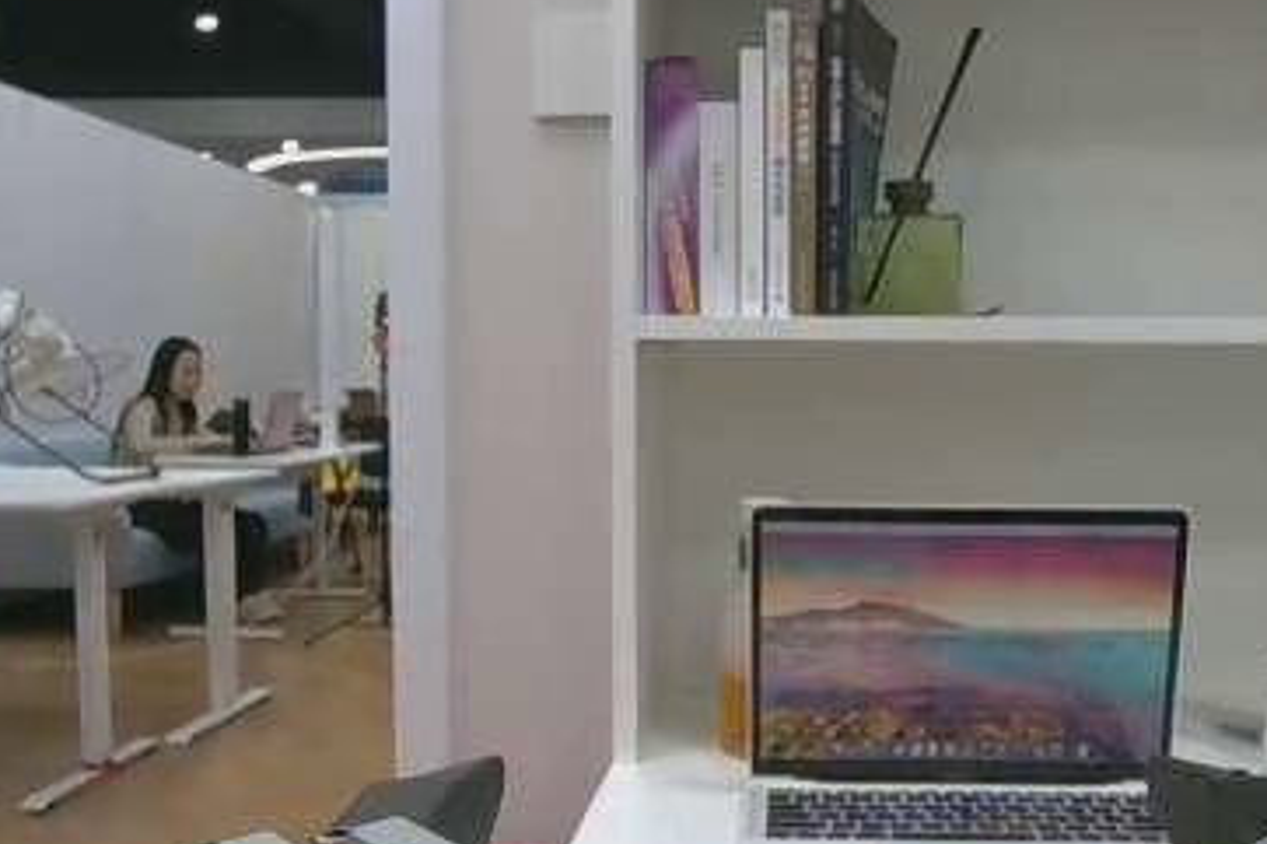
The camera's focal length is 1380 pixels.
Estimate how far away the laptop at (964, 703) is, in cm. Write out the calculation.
Actual size ≈ 29.3 cm
Endpoints: (753, 700), (1169, 707)
Size in the image = sqrt((1169 - 753)^2 + (707 - 700)^2) = 416 px
Depth = focal length * actual size / size in the image = 1380 * 29.3 / 416 = 97.2 cm
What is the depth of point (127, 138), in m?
5.53
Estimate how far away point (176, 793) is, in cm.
332.9
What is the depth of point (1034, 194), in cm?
125.6
